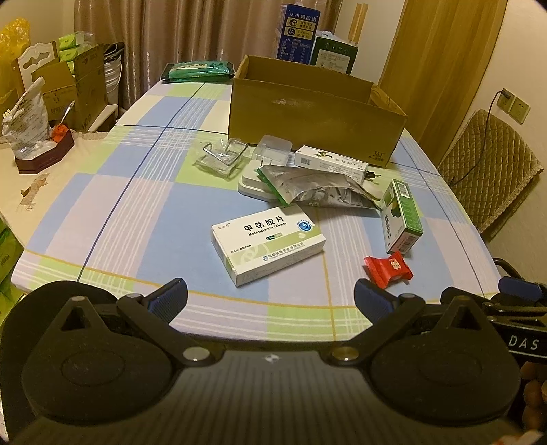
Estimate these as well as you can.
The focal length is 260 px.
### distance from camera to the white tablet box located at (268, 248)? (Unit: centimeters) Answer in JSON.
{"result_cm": 27.6}

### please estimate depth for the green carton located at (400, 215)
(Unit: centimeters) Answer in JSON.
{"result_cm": 31.8}

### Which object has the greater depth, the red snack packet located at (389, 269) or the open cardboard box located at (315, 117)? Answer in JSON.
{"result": "open cardboard box"}

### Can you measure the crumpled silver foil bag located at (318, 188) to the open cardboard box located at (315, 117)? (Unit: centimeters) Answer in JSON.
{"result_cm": 17.9}

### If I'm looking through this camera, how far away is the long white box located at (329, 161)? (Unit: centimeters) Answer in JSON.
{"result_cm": 41.1}

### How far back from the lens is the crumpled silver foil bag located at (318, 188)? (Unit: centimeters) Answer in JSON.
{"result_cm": 31.3}

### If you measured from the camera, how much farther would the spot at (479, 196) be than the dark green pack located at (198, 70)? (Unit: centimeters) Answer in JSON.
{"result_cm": 10.7}

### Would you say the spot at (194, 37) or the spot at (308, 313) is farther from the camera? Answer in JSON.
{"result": "spot at (194, 37)"}

